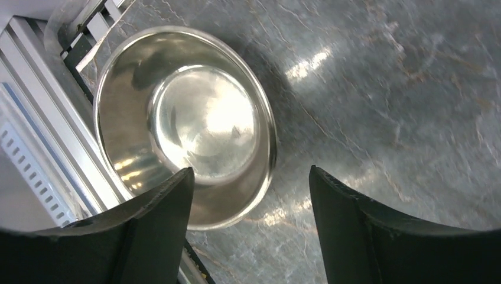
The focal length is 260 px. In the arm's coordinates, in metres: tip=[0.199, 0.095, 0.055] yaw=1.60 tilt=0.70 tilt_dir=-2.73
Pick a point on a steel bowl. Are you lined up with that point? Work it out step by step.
Steel bowl: pixel (183, 115)
Spot straight below the gripper: (259, 165)
Gap right in the image ≈ -0.074 m
Gap up in the image ≈ 0.026 m
Image right, in the arm's axes = (cos(yaw), sin(yaw)) = (cos(1.60), sin(1.60)) = (-0.029, 1.000)
Image up, in the arm's axes = (-sin(yaw), cos(yaw)) = (-1.000, -0.029)
Move = gap right · image right + gap up · image up = -0.074 · (-0.029, 1.000) + 0.026 · (-1.000, -0.029) = (-0.024, -0.075) m
Goal = tip + move = (0.199, 0.095) + (-0.024, -0.075) = (0.175, 0.020) m
Length of the move = √((-0.024)² + (-0.075)²) = 0.079 m
Lined up (within 0.02 m)? 0.079 ≥ 0.02, so no
